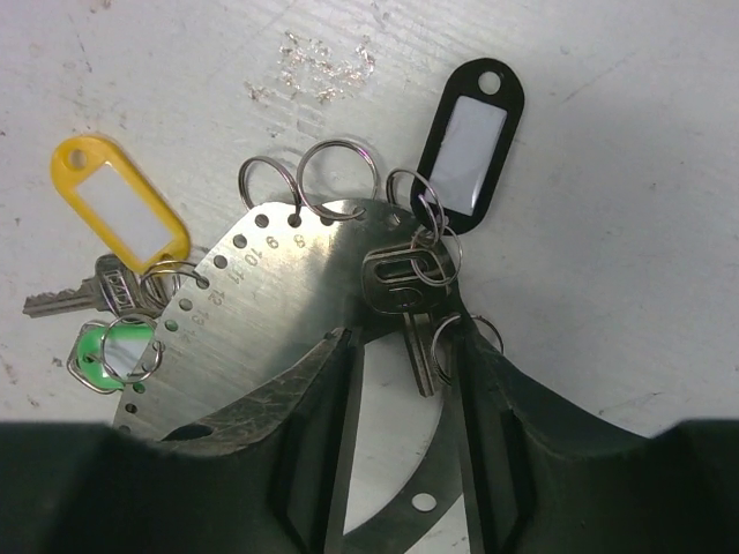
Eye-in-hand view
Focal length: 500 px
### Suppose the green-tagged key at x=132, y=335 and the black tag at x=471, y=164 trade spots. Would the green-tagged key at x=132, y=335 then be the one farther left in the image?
no

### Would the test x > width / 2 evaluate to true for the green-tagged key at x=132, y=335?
no

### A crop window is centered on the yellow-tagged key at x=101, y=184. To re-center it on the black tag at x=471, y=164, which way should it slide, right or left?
right

